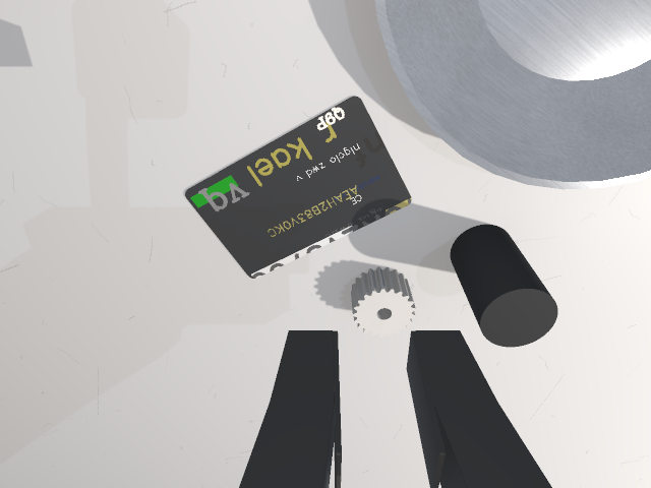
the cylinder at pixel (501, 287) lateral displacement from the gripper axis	0.056m to the right.
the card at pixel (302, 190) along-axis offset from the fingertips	0.111m.
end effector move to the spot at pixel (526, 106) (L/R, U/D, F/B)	0.065m to the right; 0.026m up; 0.102m forward.
